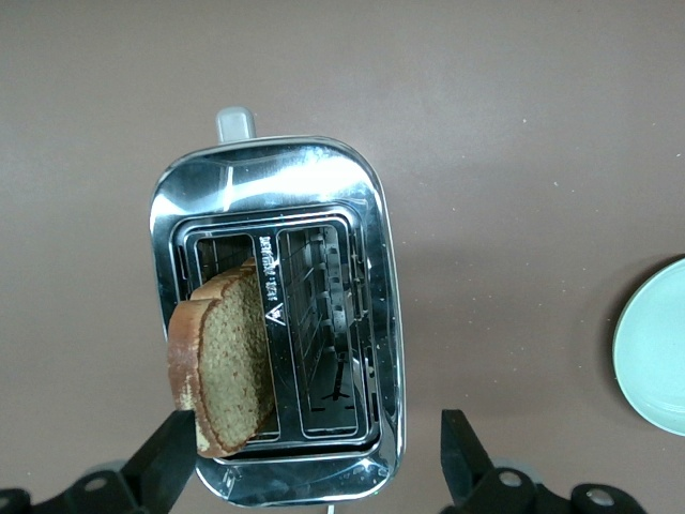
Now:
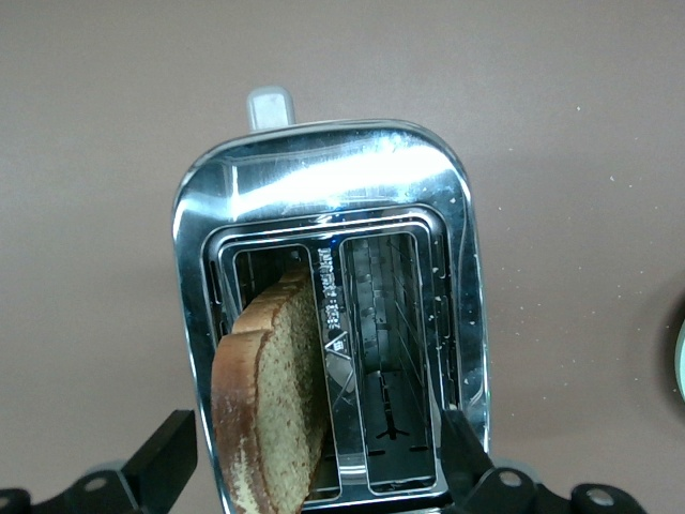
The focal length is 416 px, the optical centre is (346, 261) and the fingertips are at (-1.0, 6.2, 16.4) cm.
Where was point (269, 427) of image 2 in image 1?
[213, 371]
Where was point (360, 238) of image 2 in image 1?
[295, 230]
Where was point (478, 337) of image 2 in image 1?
[387, 311]
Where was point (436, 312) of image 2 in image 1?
[354, 290]
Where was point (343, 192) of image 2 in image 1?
[277, 193]
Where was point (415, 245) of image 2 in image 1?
[336, 236]
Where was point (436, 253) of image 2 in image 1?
[354, 242]
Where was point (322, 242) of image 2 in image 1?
[263, 232]
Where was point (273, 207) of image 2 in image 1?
[225, 203]
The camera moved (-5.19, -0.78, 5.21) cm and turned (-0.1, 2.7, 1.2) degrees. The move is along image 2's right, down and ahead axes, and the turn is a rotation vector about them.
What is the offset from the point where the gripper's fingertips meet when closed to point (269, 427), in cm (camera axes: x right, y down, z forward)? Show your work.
Match in image 1: (213, 371)
Lens distortion: small
Corrected for the turn = (213, 371) rotated by (0.1, -2.7, -1.2) degrees = (193, 375)
Shift in x = 193 - 269 = -76 px
Pixels from centre = 193 - 346 = -153 px
Depth = (focal length * move right - pixels from centre * move ahead) / shift = (416 * (-5.19) - (-153) * 5.21) / (-76) = (-2159.04 - (-797.13)) / (-76) = -1361.91 / (-76) = 17.9 cm
Right of the camera = (x - centre x) * depth / focal length = (269 - 346) * 17.9 / 416 = -3.3 cm
Down from the camera = (y - centre y) * depth / focal length = (427 - 261) * 17.9 / 416 = 7.1 cm
From the fingertips = (right, down, depth) - fingertips = (-3.3, 7.1, 17.9) - (-1.0, 6.2, 16.4) = (-2.3, 0.9, 1.5) cm
Would the fingertips close on that exact spot? maybe
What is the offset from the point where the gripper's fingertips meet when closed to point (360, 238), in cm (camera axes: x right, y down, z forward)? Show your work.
Match in image 1: (295, 230)
Lens distortion: small
Corrected for the turn = (295, 230) rotated by (0.1, -2.7, -1.2) degrees = (274, 230)
Shift in x = 274 - 360 = -86 px
Pixels from centre = 274 - 346 = -72 px
Depth = (focal length * move right - pixels from centre * move ahead) / shift = (416 * (-5.19) - (-72) * 5.21) / (-86) = (-2159.04 - (-375.12)) / (-86) = -1783.92 / (-86) = 20.7 cm
Right of the camera = (x - centre x) * depth / focal length = (360 - 346) * 20.7 / 416 = 0.7 cm
Down from the camera = (y - centre y) * depth / focal length = (238 - 261) * 20.7 / 416 = -1.1 cm
From the fingertips = (right, down, depth) - fingertips = (0.7, -1.1, 20.7) - (-1.0, 6.2, 16.4) = (1.7, -7.3, 4.3) cm
Would the fingertips close on that exact spot? no
